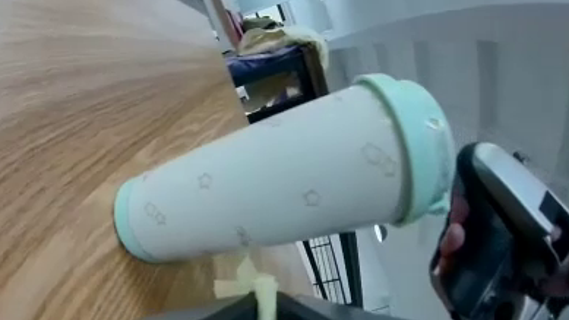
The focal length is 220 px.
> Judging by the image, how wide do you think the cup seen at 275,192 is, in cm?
6 cm
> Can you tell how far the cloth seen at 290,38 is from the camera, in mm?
614 mm
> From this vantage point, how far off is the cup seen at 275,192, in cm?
10 cm
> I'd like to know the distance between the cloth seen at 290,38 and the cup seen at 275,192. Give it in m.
0.70 m
